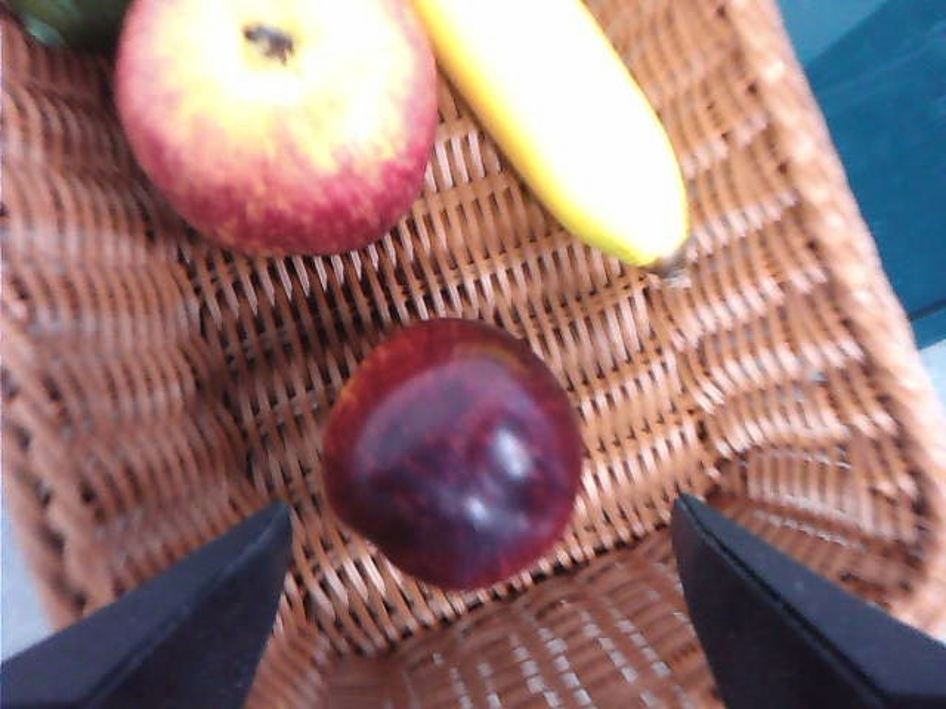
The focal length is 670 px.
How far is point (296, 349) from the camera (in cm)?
19.2
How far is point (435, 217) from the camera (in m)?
0.201
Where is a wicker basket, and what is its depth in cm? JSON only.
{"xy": [175, 368], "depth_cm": 17.4}
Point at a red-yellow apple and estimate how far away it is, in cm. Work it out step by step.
Pixel: (281, 117)
Opposite edges: (124, 127), (435, 127)
Size in pixels = 435 − 124 = 311 px
Real size ≈ 6.4 cm
Depth = focal length × real size / size in pixels = 670 × 6.4 / 311 = 13.8 cm
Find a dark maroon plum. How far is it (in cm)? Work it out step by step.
Pixel: (454, 443)
Opposite edges: (357, 369), (558, 535)
Size in pixels = √((558 − 357)² + (535 − 369)²) = 261 px
Real size ≈ 5.8 cm
Depth = focal length × real size / size in pixels = 670 × 5.8 / 261 = 14.9 cm
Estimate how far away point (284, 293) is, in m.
0.194
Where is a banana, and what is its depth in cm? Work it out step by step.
Pixel: (547, 84)
Opposite edges: (508, 156), (627, 70)
Size in pixels = √((627 − 508)² + (156 − 70)²) = 147 px
Real size ≈ 3.7 cm
Depth = focal length × real size / size in pixels = 670 × 3.7 / 147 = 16.9 cm
